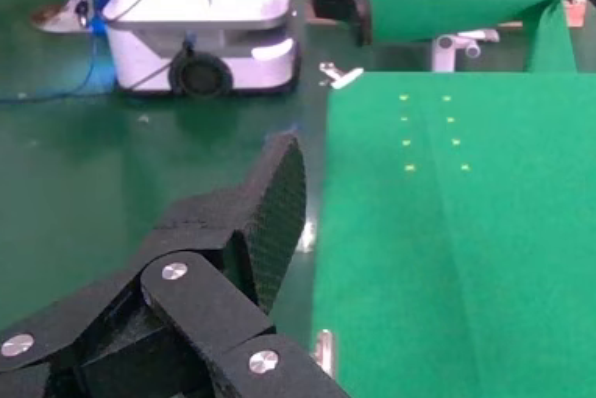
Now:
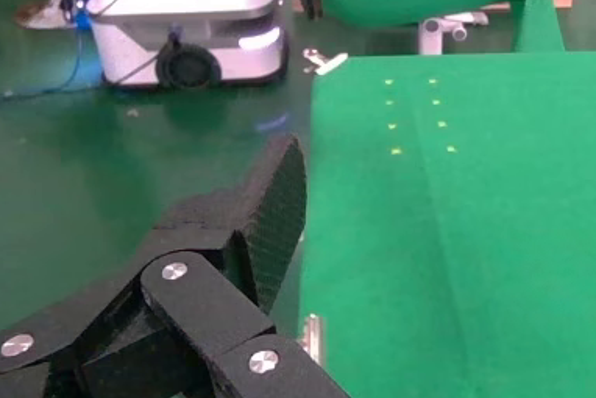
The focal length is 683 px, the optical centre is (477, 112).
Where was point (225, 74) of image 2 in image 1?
[237, 83]
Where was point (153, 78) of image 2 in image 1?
[166, 85]
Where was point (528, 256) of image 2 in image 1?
[539, 276]
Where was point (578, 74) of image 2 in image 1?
[590, 95]
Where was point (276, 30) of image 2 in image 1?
[289, 41]
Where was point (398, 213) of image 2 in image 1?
[411, 228]
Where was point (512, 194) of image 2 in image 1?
[524, 213]
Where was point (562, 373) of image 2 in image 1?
[572, 395]
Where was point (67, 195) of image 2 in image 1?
[77, 199]
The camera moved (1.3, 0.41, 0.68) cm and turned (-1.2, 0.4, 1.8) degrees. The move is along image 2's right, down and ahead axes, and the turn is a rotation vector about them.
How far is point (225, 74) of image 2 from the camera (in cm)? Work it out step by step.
In image 1: (237, 83)
Lens distortion: small
Without the rotation = (237, 83) rotated by (1.2, -0.4, -1.8) degrees = (230, 76)
Shift in x = 230 - 225 = 5 px, too small to triangulate
Estimated depth ≈ 193.9 cm
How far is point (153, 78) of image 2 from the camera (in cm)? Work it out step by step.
In image 1: (166, 85)
Lens distortion: small
Without the rotation = (166, 85) rotated by (1.2, -0.4, -1.8) degrees = (159, 80)
Shift in x = 159 - 153 = 6 px, too small to triangulate
Estimated depth ≈ 190.3 cm
